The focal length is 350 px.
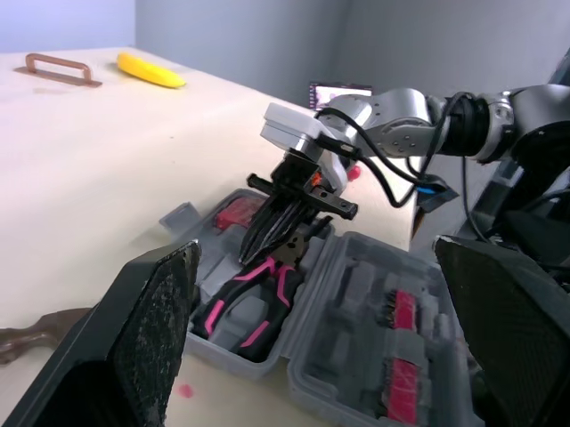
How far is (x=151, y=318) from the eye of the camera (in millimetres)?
69

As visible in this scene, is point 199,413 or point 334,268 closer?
point 199,413

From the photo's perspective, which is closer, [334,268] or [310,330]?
[310,330]

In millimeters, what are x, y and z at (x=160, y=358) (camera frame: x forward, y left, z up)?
(73, 27, -30)

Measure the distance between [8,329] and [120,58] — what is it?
62.9cm

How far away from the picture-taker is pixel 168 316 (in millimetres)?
78

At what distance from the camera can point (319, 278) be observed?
0.29 metres

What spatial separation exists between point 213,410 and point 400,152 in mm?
275

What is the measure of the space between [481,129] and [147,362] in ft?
1.16

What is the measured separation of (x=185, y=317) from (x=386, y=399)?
17.2 cm

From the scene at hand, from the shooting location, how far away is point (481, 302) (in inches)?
3.17

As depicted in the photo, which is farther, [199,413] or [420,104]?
[420,104]

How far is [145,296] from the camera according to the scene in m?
0.07

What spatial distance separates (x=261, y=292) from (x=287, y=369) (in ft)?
0.24

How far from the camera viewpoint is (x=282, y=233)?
0.30m

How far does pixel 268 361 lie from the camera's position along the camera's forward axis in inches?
8.54

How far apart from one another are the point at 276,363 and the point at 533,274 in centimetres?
19.2

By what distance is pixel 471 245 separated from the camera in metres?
0.09

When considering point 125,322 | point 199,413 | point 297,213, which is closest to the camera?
point 125,322

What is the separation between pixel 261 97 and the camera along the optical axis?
2.550 feet

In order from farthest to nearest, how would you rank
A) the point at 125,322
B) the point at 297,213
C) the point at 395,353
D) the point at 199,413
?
1. the point at 297,213
2. the point at 395,353
3. the point at 199,413
4. the point at 125,322

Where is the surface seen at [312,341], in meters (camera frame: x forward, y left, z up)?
(0.240, -0.016, -0.086)

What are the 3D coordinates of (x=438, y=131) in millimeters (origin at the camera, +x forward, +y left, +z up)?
(321, -137, 77)
